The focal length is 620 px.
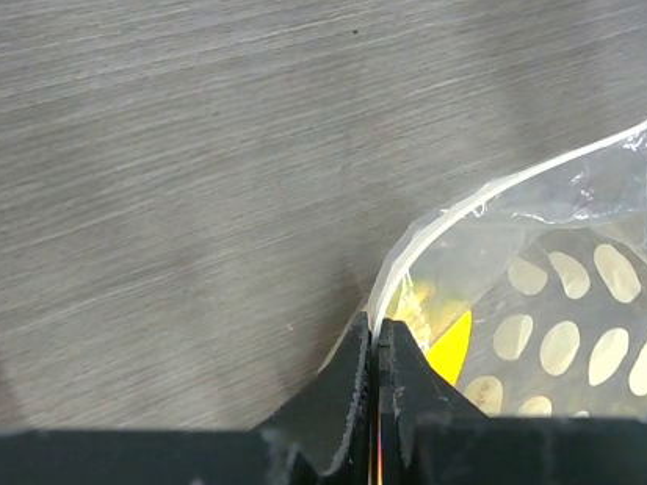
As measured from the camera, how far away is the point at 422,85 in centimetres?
37.1

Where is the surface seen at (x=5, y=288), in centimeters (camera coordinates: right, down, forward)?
(-14.8, 2.2, 30.5)

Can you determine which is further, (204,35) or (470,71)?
(470,71)

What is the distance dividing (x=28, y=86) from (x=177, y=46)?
0.072m

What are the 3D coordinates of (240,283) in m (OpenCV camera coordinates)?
(-0.044, 0.022, 0.340)

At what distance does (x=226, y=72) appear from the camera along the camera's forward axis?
0.334 meters

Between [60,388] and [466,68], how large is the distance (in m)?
0.290

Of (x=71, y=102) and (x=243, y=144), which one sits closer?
(x=71, y=102)

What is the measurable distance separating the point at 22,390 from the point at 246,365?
0.107 m

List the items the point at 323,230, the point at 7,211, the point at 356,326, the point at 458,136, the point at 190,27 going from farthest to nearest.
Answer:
the point at 458,136, the point at 323,230, the point at 190,27, the point at 7,211, the point at 356,326

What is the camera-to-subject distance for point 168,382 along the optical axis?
32.9cm

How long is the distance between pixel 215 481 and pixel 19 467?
0.035ft

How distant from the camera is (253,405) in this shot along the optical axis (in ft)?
1.125

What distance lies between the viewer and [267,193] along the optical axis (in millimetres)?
342

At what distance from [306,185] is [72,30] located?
0.137 m

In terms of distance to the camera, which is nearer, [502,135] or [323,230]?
[323,230]

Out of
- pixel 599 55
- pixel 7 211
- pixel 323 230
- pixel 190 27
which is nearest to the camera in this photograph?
pixel 7 211

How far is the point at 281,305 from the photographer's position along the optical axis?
34.7cm

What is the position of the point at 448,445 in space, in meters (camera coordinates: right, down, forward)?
(0.007, 0.011, 0.034)

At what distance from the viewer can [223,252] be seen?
336mm

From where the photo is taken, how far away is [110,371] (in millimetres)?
320

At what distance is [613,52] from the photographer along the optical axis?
1.371 feet
